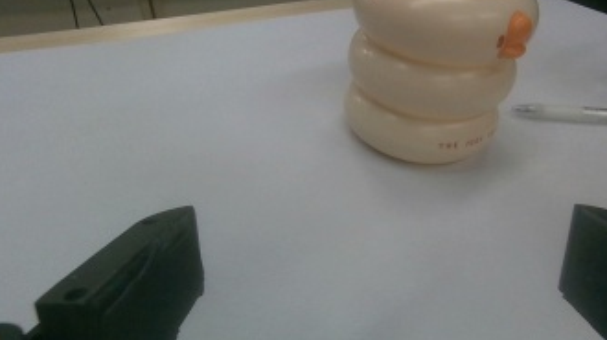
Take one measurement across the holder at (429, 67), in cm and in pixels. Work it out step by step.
True span ≈ 9.8 cm
Edge pixels: (347, 61), (516, 74)
Apparent span = sqrt((516 - 347)^2 + (74 - 61)^2) = 169 px
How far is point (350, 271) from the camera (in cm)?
19.0
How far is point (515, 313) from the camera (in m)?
0.180
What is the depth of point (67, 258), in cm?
18.1
